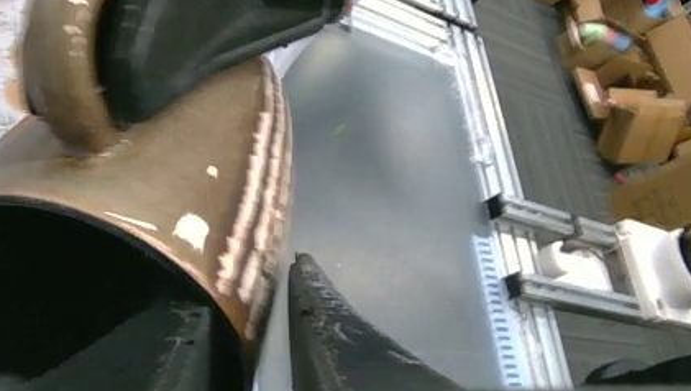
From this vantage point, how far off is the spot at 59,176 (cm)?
Approximately 10.5 cm.

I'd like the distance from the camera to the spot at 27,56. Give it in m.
0.101 m or so.

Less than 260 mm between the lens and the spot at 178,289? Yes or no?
Yes.

